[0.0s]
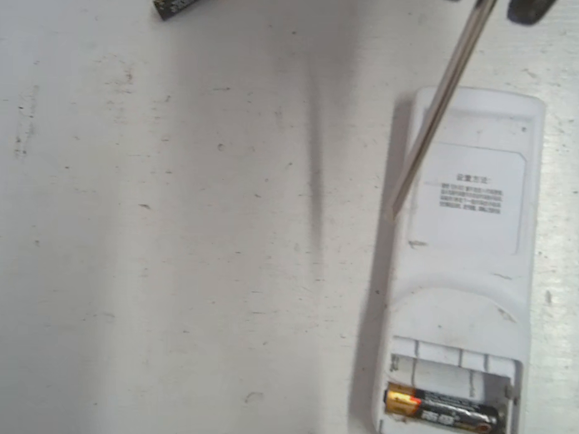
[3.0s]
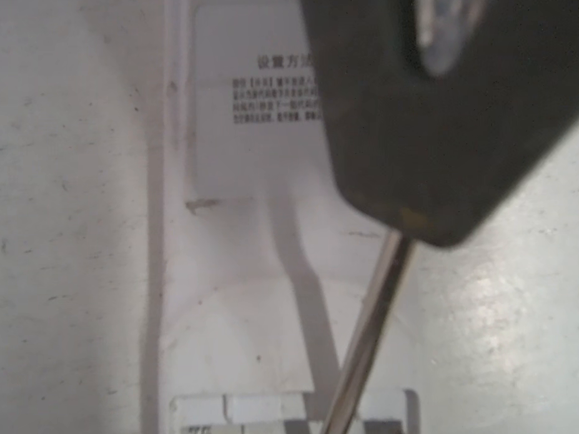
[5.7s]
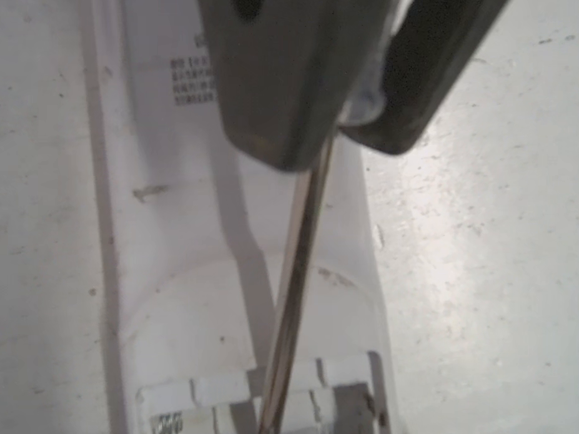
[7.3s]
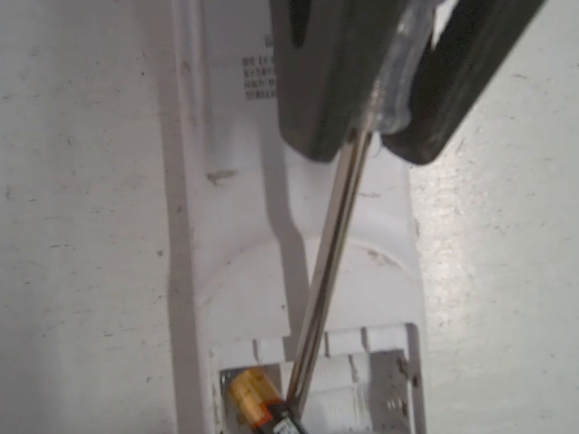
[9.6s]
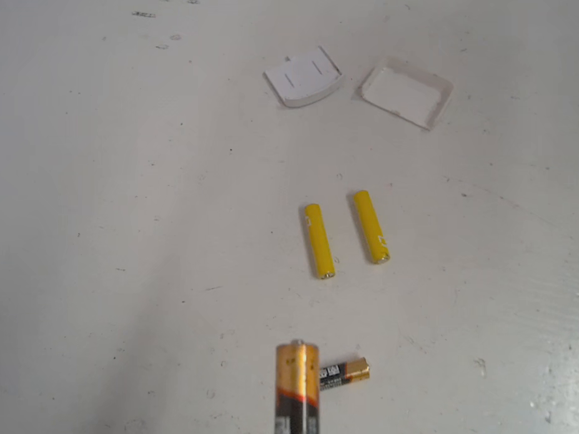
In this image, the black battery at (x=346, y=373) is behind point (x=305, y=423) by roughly 12.9 centimeters.
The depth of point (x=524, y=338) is 22.4 centimeters.
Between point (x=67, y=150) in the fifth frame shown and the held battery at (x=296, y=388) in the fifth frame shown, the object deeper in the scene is point (x=67, y=150) in the fifth frame shown.
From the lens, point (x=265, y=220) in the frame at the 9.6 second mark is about 26.4 centimeters away.
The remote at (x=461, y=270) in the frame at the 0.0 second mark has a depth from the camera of 17.1 centimeters.
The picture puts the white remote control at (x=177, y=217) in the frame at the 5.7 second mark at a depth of 8.8 centimeters.
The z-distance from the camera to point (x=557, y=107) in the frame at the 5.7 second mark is 11.4 centimeters.
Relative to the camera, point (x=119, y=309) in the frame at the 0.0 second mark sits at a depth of 20.0 centimeters.
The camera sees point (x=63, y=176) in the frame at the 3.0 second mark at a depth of 10.4 centimeters.
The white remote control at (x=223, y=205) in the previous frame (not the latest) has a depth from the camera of 9.7 centimeters.
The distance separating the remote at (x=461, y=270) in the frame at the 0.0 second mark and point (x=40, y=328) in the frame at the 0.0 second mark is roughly 19.7 centimeters.
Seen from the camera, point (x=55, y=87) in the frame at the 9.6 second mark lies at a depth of 32.7 centimeters.
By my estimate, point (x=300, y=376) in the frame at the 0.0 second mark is 18.3 centimeters from the camera.
